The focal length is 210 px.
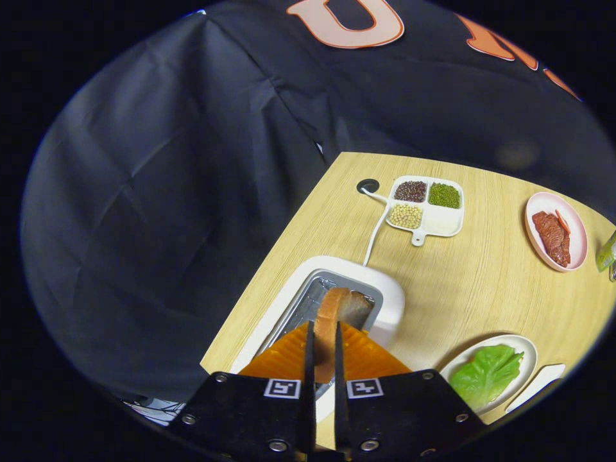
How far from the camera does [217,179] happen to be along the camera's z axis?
0.72m

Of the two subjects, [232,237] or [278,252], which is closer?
[278,252]

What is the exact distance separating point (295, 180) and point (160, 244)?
23.70 inches

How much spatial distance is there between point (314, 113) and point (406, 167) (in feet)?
1.54

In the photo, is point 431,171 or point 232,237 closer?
point 431,171

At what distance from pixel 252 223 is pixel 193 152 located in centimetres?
40.6

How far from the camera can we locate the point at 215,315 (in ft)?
2.46

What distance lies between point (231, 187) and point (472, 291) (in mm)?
821

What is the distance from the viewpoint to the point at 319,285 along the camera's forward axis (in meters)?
0.22

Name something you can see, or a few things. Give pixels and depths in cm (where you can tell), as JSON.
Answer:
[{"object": "white toaster", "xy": [386, 299], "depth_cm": 16.9}, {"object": "pink plate", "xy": [578, 238]}, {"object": "bottle", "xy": [611, 247]}, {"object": "white oval plate", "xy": [528, 350]}]

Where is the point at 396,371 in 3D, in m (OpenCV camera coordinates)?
(0.040, 0.075, 0.071)

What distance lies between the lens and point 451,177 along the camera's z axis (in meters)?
0.40

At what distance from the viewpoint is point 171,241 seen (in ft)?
1.99

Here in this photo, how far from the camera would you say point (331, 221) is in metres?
0.48

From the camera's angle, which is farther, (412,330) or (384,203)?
(384,203)

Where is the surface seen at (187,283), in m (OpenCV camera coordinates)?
(-0.446, 0.212, 0.662)

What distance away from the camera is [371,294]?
17.8 centimetres

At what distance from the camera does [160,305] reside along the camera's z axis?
585 millimetres
